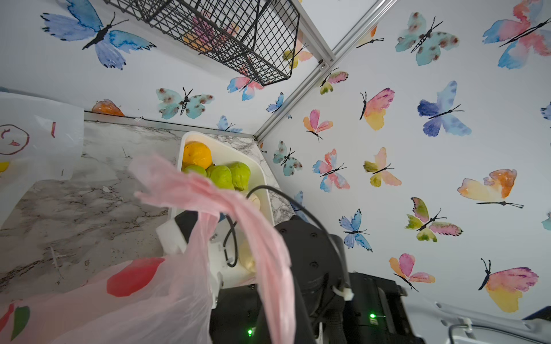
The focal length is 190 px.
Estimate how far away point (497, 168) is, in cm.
49.3
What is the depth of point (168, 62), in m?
0.41
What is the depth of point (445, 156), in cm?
54.5
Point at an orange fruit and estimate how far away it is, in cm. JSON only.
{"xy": [198, 155], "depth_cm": 44.1}
